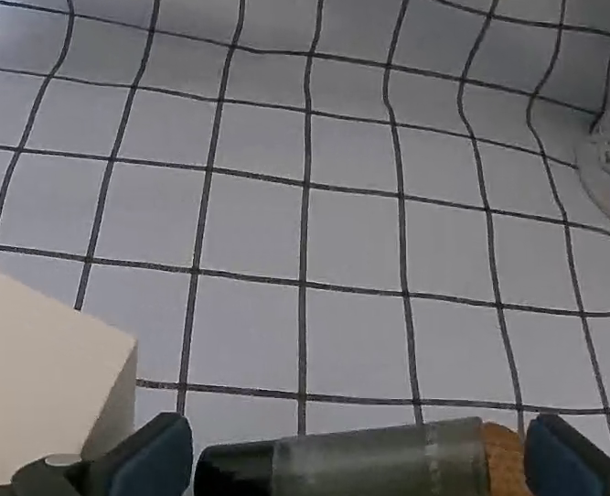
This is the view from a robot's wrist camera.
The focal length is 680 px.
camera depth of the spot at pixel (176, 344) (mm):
195
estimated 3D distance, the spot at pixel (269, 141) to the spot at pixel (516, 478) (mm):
146
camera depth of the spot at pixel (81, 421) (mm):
124
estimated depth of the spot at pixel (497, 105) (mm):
290
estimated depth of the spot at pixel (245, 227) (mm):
224
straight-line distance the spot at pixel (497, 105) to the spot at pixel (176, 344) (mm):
180
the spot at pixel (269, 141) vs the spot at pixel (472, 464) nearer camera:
spot at pixel (472, 464)
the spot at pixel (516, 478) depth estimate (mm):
166
